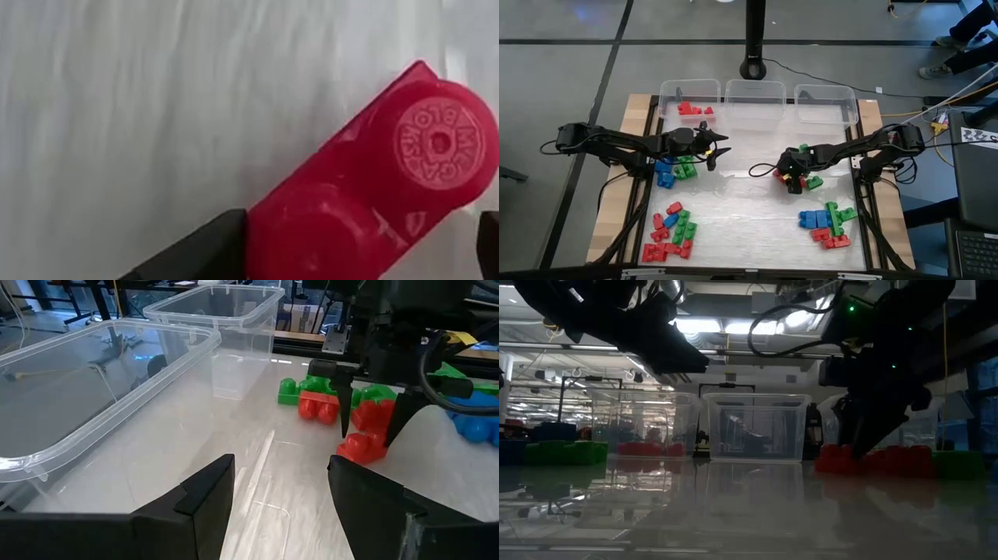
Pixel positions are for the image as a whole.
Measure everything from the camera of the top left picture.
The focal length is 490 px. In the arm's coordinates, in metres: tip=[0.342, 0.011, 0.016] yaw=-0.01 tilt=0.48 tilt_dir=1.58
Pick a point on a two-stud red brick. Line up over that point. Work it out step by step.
Two-stud red brick: at (371, 201)
Spot straight below the gripper: (362, 241)
Offset right in the image ≈ 0.001 m
Offset up in the image ≈ 0.008 m
Image right, in the arm's axes = (cos(yaw), sin(yaw)) = (cos(-0.01), sin(-0.01)) = (1.000, -0.010)
Image up, in the arm's axes = (-sin(yaw), cos(yaw)) = (0.010, 1.000)
Move = offset right · image right + offset up · image up = 0.001 · (1.000, -0.010) + 0.008 · (0.010, 1.000) = (0.001, 0.008) m
Goal = tip + move = (0.342, 0.011) + (0.001, 0.008) = (0.343, 0.019) m
Length of the move = √(0.001² + 0.008²) = 0.008 m
Lined up before the move (within 0.02 m)? 0.008 < 0.02, so yes
